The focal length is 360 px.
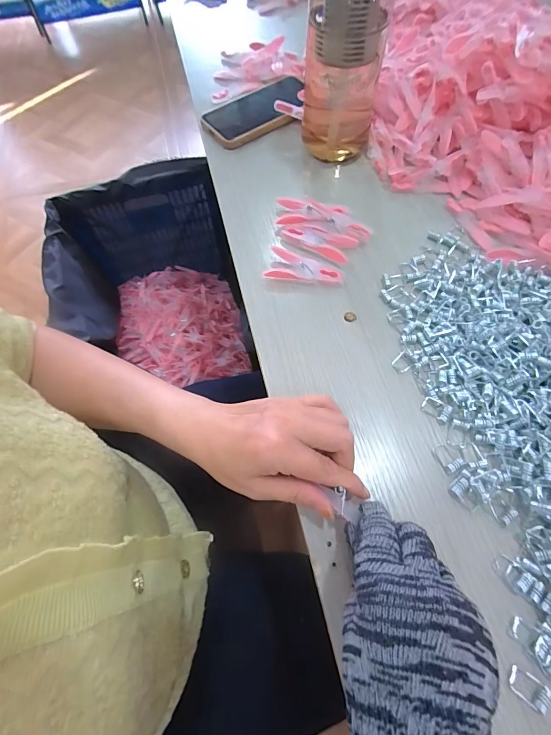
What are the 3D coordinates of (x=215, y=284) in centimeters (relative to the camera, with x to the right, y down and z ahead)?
(-19.8, -27.4, 118.1)

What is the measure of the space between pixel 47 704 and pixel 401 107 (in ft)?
1.933

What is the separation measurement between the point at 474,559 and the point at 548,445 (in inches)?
3.93

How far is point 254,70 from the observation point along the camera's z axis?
1.696ft

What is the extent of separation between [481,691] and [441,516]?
0.361 ft

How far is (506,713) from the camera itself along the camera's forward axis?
0.223m

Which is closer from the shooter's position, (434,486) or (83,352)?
(434,486)

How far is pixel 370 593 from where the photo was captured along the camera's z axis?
0.181m

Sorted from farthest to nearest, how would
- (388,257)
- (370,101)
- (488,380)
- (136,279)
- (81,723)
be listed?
1. (136,279)
2. (370,101)
3. (388,257)
4. (488,380)
5. (81,723)

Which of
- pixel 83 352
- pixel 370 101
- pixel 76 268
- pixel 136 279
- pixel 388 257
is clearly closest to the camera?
pixel 83 352

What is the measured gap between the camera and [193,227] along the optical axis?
3.644 feet

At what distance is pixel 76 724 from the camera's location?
0.163 m

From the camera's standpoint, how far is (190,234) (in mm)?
1132

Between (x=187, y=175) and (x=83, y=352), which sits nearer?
(x=83, y=352)

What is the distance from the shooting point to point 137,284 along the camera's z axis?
110.6 centimetres

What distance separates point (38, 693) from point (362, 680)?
0.147m

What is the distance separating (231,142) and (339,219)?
0.202 metres

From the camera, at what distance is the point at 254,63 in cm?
52.0

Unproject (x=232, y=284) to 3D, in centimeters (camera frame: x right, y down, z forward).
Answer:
(-15.2, -29.5, 127.1)

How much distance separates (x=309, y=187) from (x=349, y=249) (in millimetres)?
112

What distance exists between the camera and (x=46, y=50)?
6.139 ft

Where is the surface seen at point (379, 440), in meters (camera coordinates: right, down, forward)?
(0.086, 0.060, 0.295)

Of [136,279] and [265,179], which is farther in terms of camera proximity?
[136,279]
